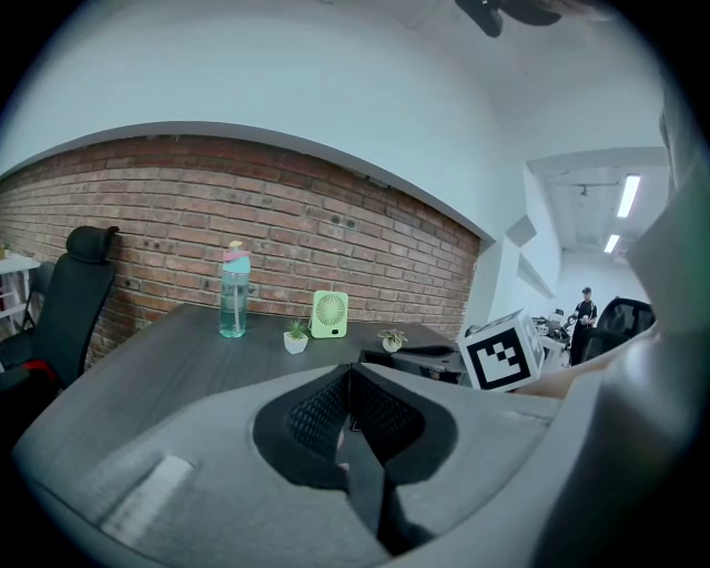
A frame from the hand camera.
Checking: how far is the spot at x=498, y=188 from my camera right now?
=> 93.5 centimetres
Judging by depth only, is the spot at x=333, y=245 nearer to the viewer than the spot at x=433, y=286? (yes/no)
=> Yes
Say whether the spot at x=358, y=166 is located less than 45 centimetres from the camera that shot this. (yes/no)
=> No
Which is the more faraway one, the spot at x=392, y=229 or the spot at x=204, y=273?
=> The spot at x=392, y=229
For this image, determine the depth of the spot at x=429, y=321.
=> 102.8 centimetres
Let me check the distance from the spot at x=204, y=273 to the spot at x=333, y=245.
=> 55.1 centimetres
Straight-line distance, the spot at x=498, y=188 to the spot at x=392, y=229?
=> 101.2 centimetres
